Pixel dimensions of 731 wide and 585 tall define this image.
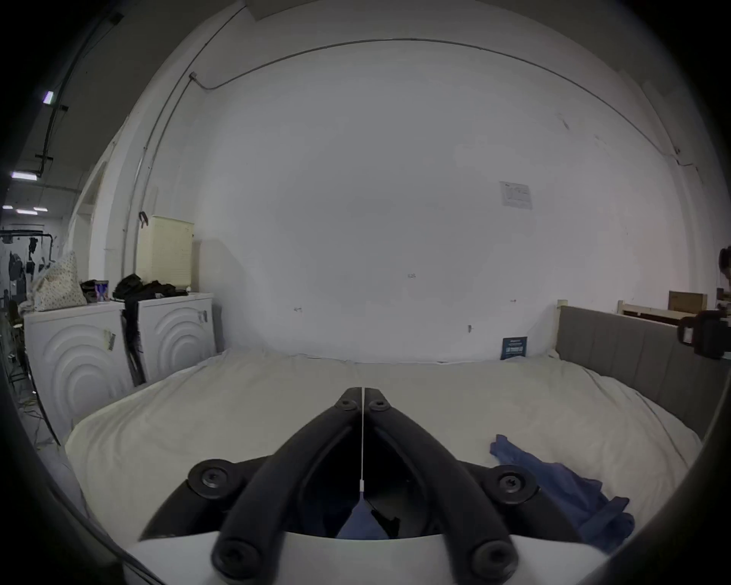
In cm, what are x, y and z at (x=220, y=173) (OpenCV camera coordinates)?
(-115.0, -95.1, 129.0)

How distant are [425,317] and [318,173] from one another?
1.064 metres

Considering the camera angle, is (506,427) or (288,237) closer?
(506,427)

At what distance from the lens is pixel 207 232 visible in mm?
1330

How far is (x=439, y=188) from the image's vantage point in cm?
108.6

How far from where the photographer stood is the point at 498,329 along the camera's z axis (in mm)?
1082

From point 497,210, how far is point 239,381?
61.91 inches

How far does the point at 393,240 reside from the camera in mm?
1141

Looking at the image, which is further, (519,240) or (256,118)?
(256,118)

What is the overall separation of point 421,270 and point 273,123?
4.993 ft

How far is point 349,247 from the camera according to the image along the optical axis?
1.176m

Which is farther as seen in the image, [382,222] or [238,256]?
[238,256]

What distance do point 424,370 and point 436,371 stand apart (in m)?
0.060

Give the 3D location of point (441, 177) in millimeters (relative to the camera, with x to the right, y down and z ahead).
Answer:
(432, -665, 1080)

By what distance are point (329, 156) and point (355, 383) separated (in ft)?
4.184

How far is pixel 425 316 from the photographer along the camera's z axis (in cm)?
113.7

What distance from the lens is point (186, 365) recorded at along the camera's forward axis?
928 mm

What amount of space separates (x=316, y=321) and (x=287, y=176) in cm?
93.7

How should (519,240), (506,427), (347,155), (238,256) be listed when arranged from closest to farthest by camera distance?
(506,427)
(519,240)
(347,155)
(238,256)

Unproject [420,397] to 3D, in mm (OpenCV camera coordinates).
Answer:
(202, 381, 724)

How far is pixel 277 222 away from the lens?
1.232 meters

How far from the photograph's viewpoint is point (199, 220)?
134.0 centimetres

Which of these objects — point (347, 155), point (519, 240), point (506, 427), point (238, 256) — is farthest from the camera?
point (238, 256)
